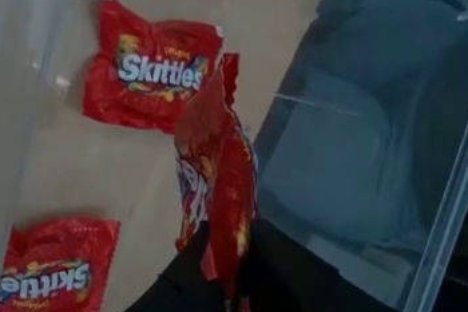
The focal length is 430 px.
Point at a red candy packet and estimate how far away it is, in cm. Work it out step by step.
Position in the image: (154, 60)
Edges: (132, 126), (161, 21)
Span in the image = √((161 - 132)² + (126 - 21)²) = 109 px
Physical span ≈ 6.2 cm
Distance from the camera = focal length × physical span / span in the image = 430 × 6.2 / 109 = 24.5 cm
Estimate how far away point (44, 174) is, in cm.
23.9
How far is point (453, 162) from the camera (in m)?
0.175
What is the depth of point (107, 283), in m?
0.276
